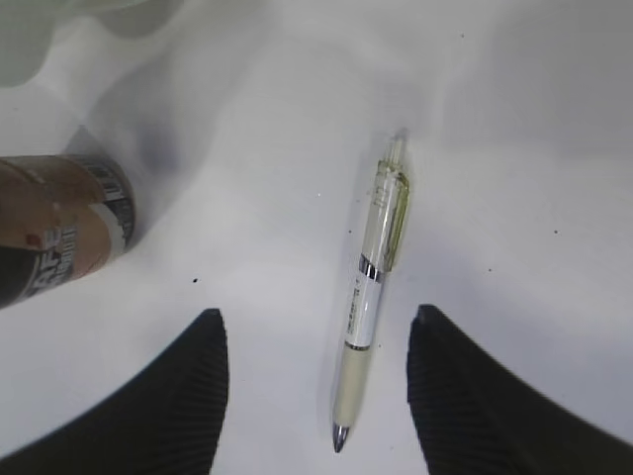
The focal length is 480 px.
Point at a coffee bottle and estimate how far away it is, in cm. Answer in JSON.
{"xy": [59, 237], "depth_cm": 18.6}
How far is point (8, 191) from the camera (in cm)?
17.1
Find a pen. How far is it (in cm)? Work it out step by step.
Location: (375, 283)
Edge pixels: (344, 444), (401, 135)
Size in the image = sqrt((401 - 344)**2 + (444 - 135)**2) = 314 px
True size ~ 14.6 cm
Distance = focal length * true size / size in the image = 480 * 14.6 / 314 = 22.3 cm
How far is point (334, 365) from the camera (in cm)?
23.4
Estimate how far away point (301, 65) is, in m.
0.218
